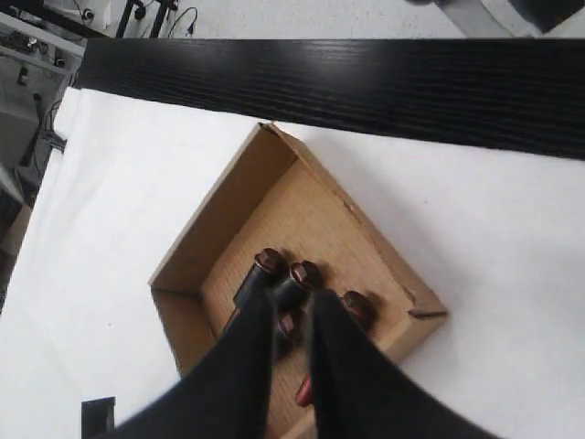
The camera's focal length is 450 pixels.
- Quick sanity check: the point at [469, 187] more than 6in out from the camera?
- yes
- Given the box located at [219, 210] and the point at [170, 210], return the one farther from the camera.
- the point at [170, 210]
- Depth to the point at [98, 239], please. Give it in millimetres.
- approximately 484mm
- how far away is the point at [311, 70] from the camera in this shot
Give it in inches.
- approximately 12.4in
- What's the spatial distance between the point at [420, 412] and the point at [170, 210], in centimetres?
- approximately 36.0cm
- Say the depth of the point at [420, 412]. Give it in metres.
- approximately 0.066m
